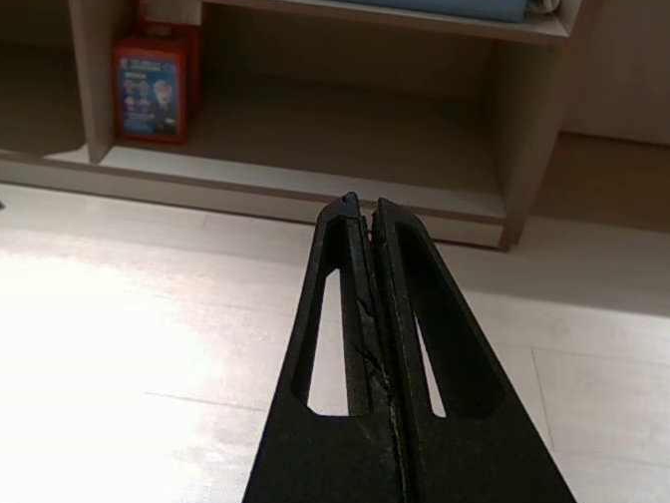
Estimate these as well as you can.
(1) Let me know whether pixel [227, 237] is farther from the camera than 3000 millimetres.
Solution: No.
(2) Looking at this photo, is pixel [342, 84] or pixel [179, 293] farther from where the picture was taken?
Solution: pixel [342, 84]
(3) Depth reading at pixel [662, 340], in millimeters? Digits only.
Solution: 1113
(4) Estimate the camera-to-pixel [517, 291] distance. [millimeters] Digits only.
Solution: 1164
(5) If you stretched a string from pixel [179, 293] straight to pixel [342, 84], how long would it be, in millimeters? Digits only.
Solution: 738
